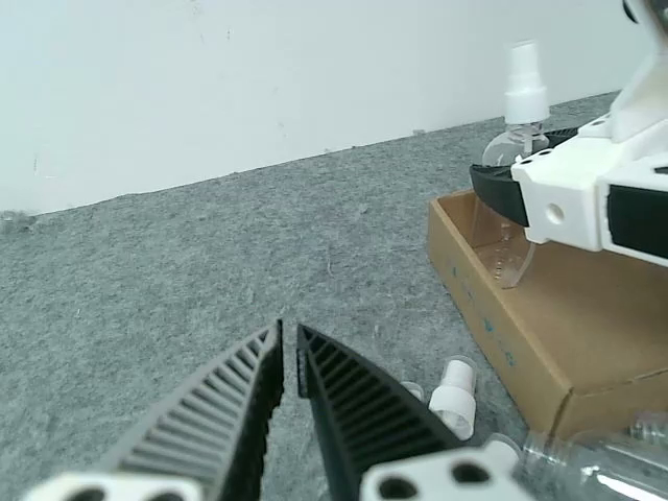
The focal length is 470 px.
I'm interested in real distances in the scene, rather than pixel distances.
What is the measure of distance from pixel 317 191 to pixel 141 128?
16.5cm

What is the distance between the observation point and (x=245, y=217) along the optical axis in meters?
0.375

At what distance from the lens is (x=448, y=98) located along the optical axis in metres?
0.458

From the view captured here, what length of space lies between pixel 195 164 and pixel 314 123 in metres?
0.117

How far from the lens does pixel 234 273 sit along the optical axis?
32.5 centimetres

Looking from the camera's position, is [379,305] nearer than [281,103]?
Yes

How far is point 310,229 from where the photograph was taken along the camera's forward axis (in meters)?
0.353

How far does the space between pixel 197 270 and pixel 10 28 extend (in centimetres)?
23.5

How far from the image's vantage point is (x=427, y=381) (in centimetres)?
24.9

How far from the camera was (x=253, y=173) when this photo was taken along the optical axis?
0.428m

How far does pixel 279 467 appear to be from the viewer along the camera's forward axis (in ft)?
0.745

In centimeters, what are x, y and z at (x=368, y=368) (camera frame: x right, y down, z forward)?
(0.8, 2.6, 10.9)

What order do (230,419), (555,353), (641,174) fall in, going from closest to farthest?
(230,419) < (641,174) < (555,353)

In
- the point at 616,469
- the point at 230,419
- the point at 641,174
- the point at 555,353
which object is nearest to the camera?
the point at 230,419

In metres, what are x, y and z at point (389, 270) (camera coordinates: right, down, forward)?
(0.037, 0.009, 0.310)

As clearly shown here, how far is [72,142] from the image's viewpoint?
40.7 centimetres

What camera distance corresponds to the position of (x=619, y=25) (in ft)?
1.493

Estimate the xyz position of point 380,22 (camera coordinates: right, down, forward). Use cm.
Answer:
(4.0, -20.1, 40.5)

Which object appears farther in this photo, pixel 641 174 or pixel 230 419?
pixel 641 174

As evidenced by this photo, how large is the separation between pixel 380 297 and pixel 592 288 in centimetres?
12.5

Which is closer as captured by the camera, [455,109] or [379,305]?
[379,305]

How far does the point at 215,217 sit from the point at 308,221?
7.8 centimetres

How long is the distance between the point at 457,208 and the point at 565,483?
0.157 metres
